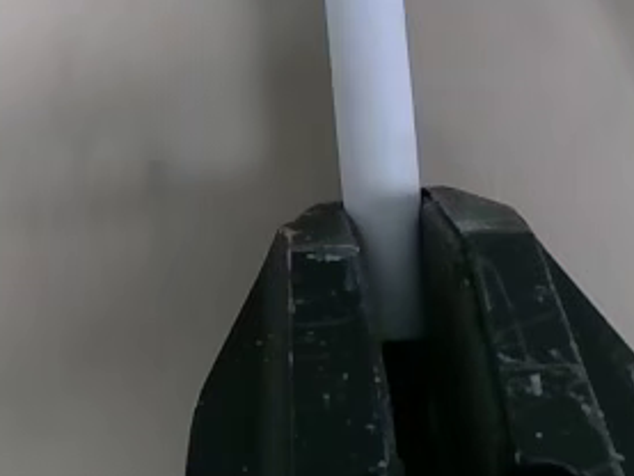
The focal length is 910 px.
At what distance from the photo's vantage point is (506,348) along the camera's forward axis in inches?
2.76

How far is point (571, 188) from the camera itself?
10.9 centimetres

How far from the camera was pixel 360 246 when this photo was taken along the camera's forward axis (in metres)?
0.091

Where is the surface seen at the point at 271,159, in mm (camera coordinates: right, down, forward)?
(-6, -10, 109)

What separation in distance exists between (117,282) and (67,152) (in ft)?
0.058

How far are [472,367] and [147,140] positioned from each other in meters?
0.056

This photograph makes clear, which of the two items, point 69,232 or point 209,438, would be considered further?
point 69,232

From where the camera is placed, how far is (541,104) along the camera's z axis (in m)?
0.109

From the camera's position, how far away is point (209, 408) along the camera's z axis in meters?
0.071

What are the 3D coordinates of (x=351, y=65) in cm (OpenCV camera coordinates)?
(0.4, -1.9, 10.0)

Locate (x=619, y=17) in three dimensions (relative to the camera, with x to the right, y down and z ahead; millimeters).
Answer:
(37, -27, 110)

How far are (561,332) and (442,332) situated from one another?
0.039ft

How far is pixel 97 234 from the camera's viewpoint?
11.0cm

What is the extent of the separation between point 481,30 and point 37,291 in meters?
0.063

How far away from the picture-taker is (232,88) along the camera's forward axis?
4.34 inches

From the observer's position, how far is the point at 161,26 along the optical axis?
0.112m

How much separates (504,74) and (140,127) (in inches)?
1.78

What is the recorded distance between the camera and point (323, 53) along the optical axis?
0.360 feet

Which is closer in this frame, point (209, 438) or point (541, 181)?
point (209, 438)

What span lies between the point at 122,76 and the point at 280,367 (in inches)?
2.18
